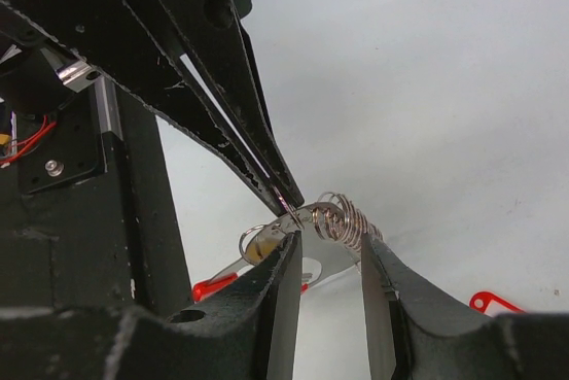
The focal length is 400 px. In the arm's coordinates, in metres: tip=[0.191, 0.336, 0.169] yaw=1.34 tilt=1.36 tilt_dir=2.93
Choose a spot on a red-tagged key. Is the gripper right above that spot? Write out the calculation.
Red-tagged key: pixel (486, 302)
Going straight down, the gripper lands at: (347, 317)
Error right in the picture ≈ 0.097 m
Error up in the picture ≈ 0.007 m
Picture right, in the arm's axes = (cos(yaw), sin(yaw)) = (cos(1.34), sin(1.34)) = (0.229, 0.973)
Picture up, in the arm's axes = (-sin(yaw), cos(yaw)) = (-0.973, 0.229)
Move = error right × picture right + error up × picture up = 0.097 × (0.229, 0.973) + 0.007 × (-0.973, 0.229) = (0.015, 0.096) m
New position = tip + move = (0.191, 0.336) + (0.015, 0.096) = (0.206, 0.432) m
Distance to move = √(0.015² + 0.096²) = 0.097 m
Lined up (within 0.02 m)? 0.097 ≥ 0.02, so no
